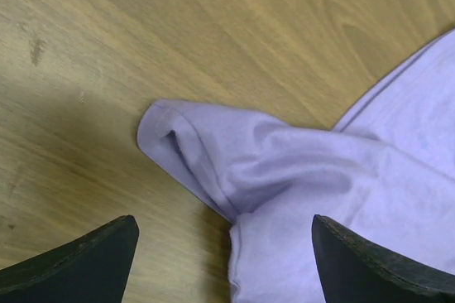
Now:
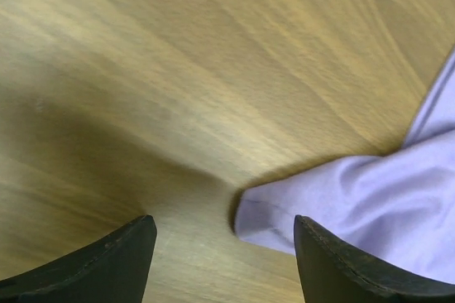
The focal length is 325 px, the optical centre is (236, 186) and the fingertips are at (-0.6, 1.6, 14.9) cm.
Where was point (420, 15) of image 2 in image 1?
[382, 40]
